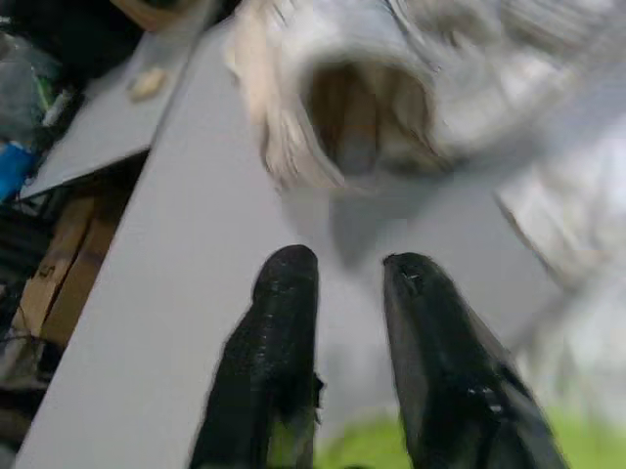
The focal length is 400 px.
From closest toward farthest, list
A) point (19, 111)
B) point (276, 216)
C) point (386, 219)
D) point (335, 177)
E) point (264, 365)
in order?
1. point (264, 365)
2. point (335, 177)
3. point (386, 219)
4. point (276, 216)
5. point (19, 111)

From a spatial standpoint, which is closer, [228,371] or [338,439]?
[228,371]

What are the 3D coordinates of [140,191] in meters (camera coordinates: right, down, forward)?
(-0.247, -0.060, 0.562)

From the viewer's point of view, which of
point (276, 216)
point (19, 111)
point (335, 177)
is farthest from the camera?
point (19, 111)

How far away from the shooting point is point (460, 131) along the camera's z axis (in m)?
0.212

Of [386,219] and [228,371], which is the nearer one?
[228,371]

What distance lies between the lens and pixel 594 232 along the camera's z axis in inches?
7.63

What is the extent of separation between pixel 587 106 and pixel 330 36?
0.563ft

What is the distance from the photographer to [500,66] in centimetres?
23.6

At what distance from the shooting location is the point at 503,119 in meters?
0.228

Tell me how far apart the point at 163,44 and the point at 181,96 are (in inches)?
10.25

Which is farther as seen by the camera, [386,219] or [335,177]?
[386,219]

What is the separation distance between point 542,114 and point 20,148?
3.993 ft

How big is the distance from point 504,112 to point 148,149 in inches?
21.69

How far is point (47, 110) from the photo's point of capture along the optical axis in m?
1.043

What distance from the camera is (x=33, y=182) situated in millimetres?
1038

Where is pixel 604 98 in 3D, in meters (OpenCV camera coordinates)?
(0.158, -0.074, 0.215)

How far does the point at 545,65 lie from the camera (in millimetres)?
228

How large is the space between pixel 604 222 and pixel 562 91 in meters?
0.081

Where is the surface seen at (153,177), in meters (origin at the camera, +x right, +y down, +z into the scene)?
(-0.225, -0.079, 0.553)

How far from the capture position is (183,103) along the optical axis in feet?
1.940

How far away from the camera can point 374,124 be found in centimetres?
20.5

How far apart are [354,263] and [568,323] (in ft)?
0.426
